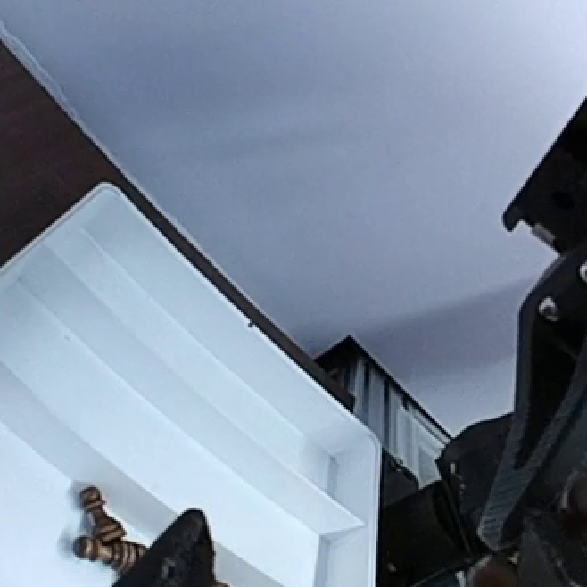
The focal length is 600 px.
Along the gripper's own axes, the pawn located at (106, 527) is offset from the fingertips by 11.7 cm to the left, 13.0 cm down and 9.2 cm forward.
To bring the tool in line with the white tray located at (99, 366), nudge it left.
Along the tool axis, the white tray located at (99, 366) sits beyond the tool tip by 18.7 cm.
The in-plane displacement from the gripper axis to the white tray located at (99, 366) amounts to 15.1 cm to the left and 11.0 cm down.
